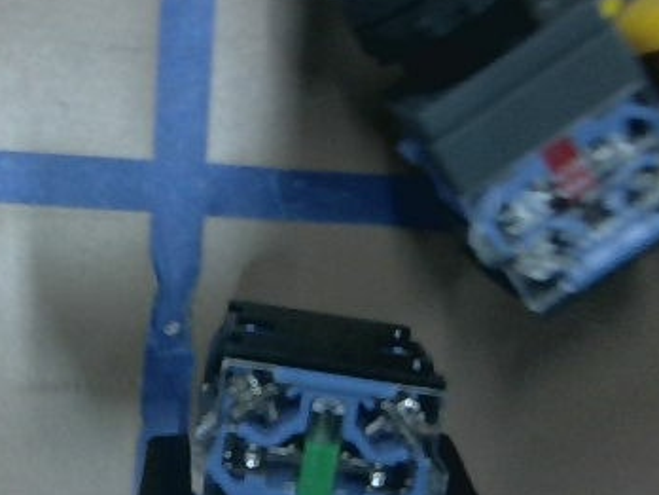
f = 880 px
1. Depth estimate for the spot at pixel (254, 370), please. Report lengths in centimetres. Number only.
13.5
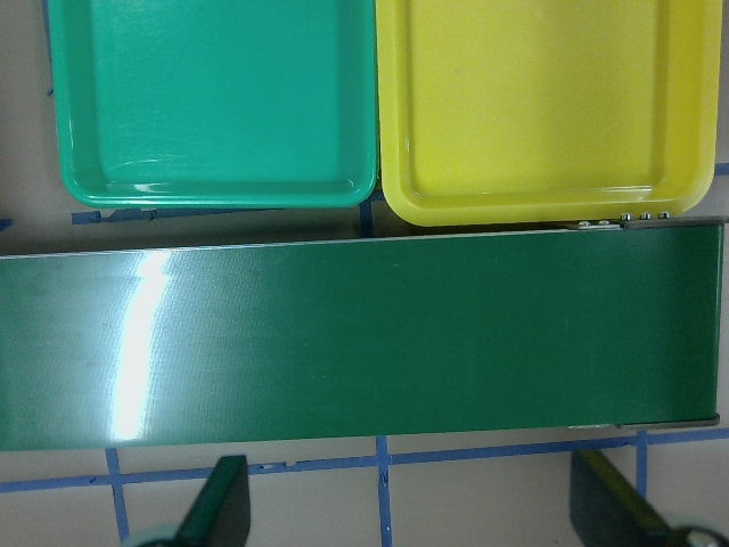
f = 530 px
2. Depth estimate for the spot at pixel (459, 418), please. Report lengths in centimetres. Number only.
40.4
